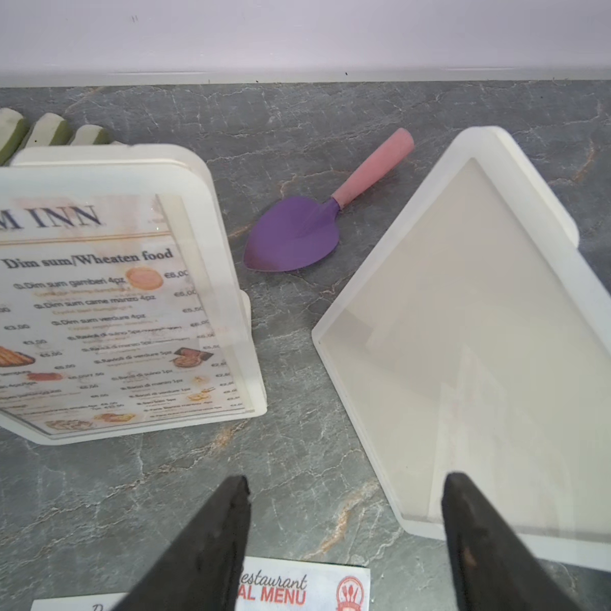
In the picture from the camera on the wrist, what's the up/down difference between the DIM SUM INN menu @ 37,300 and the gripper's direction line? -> Up 2.3 cm.
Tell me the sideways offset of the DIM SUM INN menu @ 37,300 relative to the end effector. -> Left 12.7 cm.
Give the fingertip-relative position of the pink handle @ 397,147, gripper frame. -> Right 6.2 cm, up 6.0 cm and forward 32.7 cm.
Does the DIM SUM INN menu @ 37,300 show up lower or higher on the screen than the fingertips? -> Higher.
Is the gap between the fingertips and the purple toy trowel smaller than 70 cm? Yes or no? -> Yes.
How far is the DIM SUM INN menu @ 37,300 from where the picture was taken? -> 14.4 cm.
